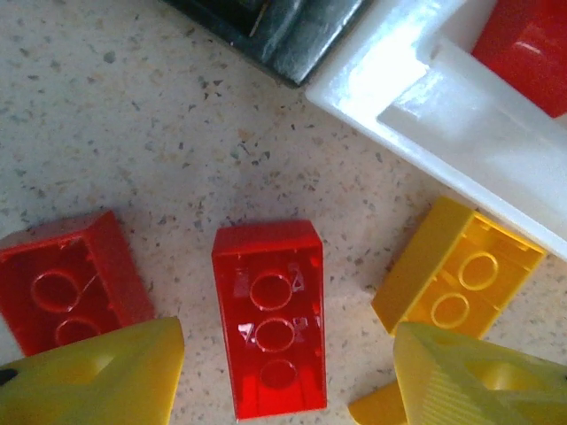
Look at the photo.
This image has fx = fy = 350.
The distance from the red brick at x=270, y=328 to the yellow brick at x=456, y=279 is 61 mm.
Checking the red brick at x=270, y=328 against the black bin at x=274, y=27, the one with less depth is the black bin.
The black bin at x=274, y=27 and the spot at pixel x=297, y=180 sit about 56 mm from each other.
From where the picture was taken, the yellow brick at x=456, y=279 is about 110 mm away.
From the lens, the spot at pixel x=52, y=355 is about 69 mm away.
The vector from the spot at pixel x=554, y=108 to the spot at pixel x=11, y=220 has a length of 170 mm.
The direct distance between the spot at pixel x=316, y=347 and the spot at pixel x=343, y=251 works out to 35 mm.
By my estimate, the spot at pixel x=333, y=248 is 126 mm from the camera.
